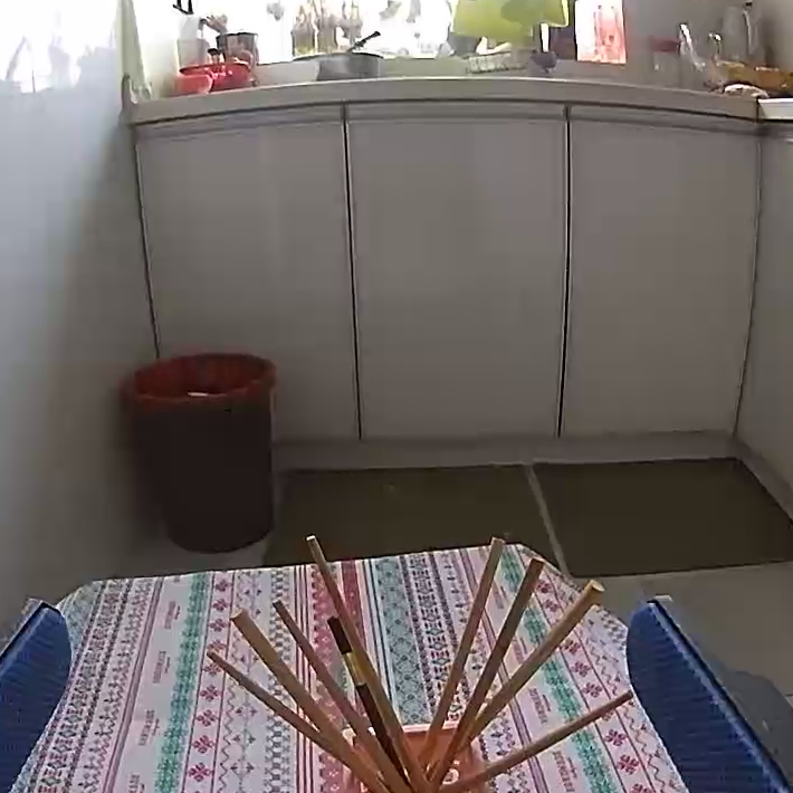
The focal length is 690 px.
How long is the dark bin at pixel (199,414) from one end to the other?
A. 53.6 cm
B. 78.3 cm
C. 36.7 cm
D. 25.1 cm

C

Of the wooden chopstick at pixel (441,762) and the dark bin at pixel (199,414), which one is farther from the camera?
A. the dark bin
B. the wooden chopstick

A

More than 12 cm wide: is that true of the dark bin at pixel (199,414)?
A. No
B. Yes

B

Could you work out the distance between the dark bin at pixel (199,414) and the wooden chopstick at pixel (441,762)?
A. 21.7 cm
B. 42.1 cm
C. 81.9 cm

C

